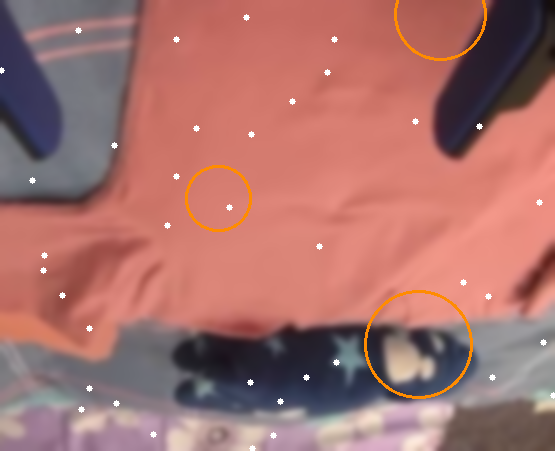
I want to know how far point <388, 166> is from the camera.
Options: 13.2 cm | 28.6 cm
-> 28.6 cm
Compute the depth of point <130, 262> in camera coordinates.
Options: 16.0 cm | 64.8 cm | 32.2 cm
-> 32.2 cm
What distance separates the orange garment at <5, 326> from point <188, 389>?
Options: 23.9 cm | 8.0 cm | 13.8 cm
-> 23.9 cm
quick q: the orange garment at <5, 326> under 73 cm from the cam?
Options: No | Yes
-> Yes
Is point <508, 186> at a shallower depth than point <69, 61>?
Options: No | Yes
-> No
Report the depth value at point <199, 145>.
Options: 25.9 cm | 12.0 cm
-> 25.9 cm
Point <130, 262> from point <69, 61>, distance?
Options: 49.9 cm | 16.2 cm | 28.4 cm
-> 16.2 cm
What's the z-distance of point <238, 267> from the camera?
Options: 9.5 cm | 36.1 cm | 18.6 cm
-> 36.1 cm
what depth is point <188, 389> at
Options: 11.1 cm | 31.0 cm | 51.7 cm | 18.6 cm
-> 51.7 cm
